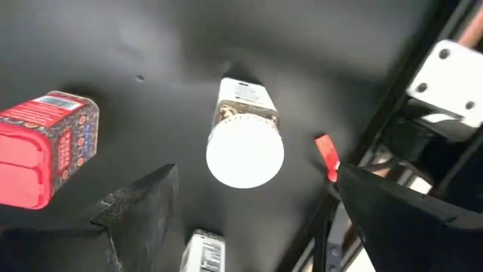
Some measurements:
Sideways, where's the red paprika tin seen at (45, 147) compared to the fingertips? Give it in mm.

145 mm to the left

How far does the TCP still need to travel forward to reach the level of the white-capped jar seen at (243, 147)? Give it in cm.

about 3.1 cm

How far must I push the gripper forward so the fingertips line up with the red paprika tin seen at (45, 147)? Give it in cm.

about 5.8 cm

